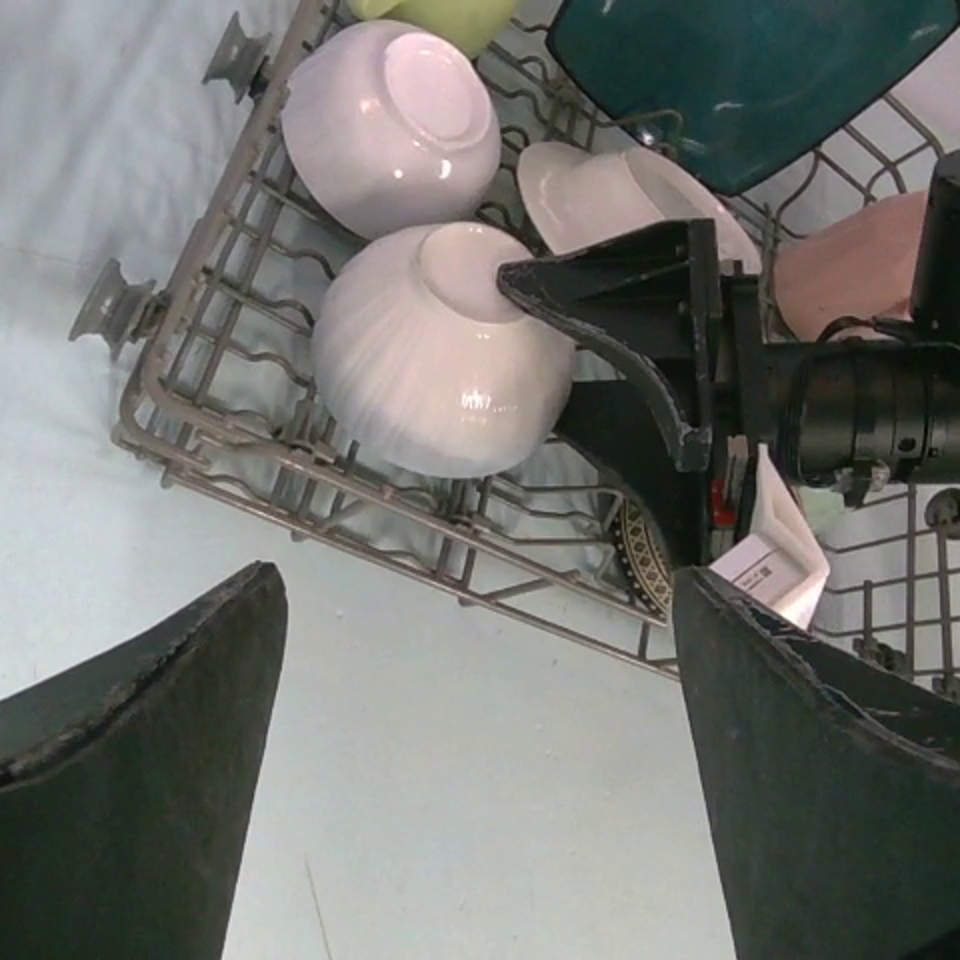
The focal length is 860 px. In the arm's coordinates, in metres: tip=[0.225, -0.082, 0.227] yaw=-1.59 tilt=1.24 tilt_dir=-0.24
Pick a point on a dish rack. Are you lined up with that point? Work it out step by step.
Dish rack: at (233, 409)
Where the gripper would land, going straight down: (169, 671)
Gap right in the image ≈ 0.014 m
Gap up in the image ≈ 0.110 m
Image right, in the arm's axes = (cos(yaw), sin(yaw)) = (cos(-1.59), sin(-1.59)) = (-0.019, -1.000)
Image up, in the arm's axes = (-sin(yaw), cos(yaw)) = (1.000, -0.019)
Move = gap right × image right + gap up × image up = 0.014 × (-0.019, -1.000) + 0.110 × (1.000, -0.019) = (0.110, -0.016) m
New position = tip + move = (0.225, -0.082) + (0.110, -0.016) = (0.335, -0.098) m
Length of the move = √(0.110² + (-0.016)²) = 0.111 m
Lined up (within 0.02 m)? 0.111 ≥ 0.02, so no
